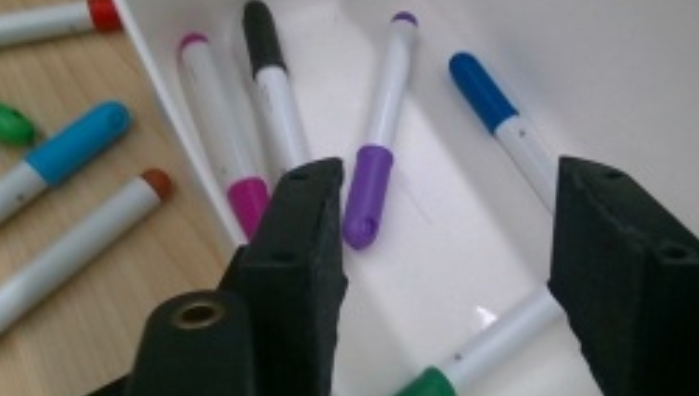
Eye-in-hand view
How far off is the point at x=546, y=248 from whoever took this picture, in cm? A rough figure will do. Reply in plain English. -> The camera is 28cm from the point at x=546, y=248.
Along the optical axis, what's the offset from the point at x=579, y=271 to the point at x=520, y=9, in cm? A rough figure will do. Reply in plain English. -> Around 19cm deeper.
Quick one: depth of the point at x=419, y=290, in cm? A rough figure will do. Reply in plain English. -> 27cm or so.
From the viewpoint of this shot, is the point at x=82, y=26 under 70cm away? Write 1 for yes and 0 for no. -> 1
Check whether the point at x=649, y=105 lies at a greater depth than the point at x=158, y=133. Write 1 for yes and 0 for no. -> 0
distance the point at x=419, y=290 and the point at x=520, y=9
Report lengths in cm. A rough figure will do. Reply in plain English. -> It's about 14cm.
